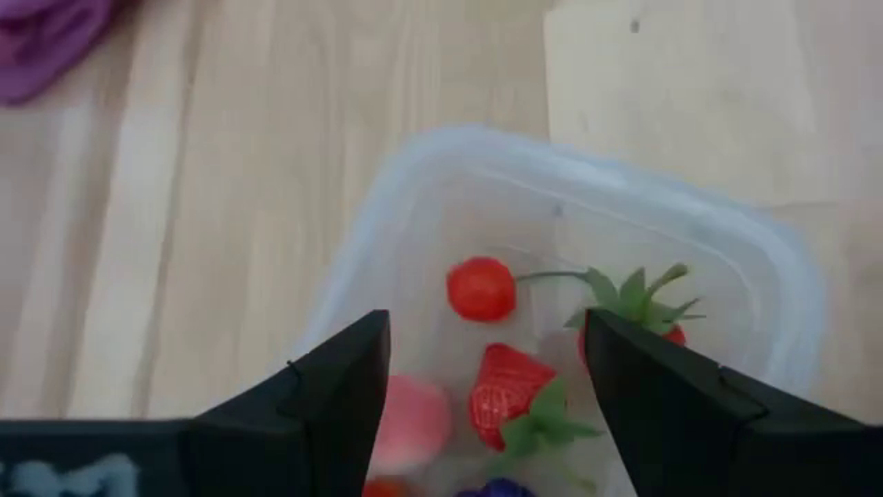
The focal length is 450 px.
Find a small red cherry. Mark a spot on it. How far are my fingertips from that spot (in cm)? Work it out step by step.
Where the fingertips would meet: pixel (487, 327), depth ≈ 10.9 cm
Small red cherry: pixel (480, 289), depth ≈ 15.5 cm
Forward = object depth − fingertip depth = 15.5 − 10.9 = 4.6 cm
Right of the fingertips ≈ 0.2 cm
Down from the fingertips ≈ -0.5 cm
Total distance = √(forward² + right² + down²) = √(4.6² + 0.2² + (-0.5)²) = 4.6 cm
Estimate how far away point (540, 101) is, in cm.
19.0
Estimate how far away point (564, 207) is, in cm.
17.6
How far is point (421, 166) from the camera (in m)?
0.141
